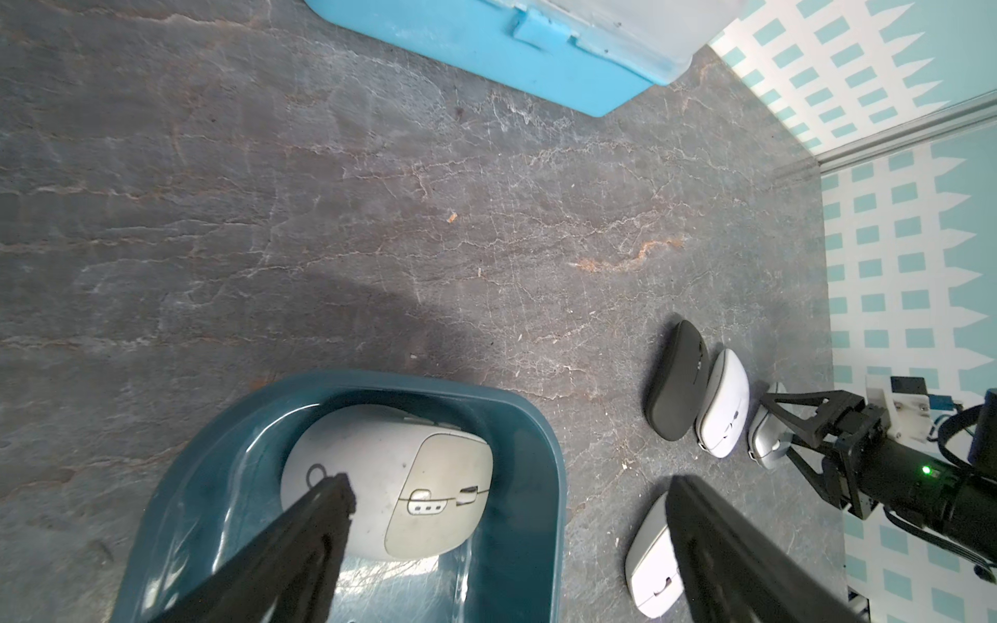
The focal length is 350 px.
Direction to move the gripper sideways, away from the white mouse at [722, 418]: left.
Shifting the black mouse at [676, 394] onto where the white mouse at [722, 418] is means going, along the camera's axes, 2.5 in right, 1.2 in down and 1.4 in forward.
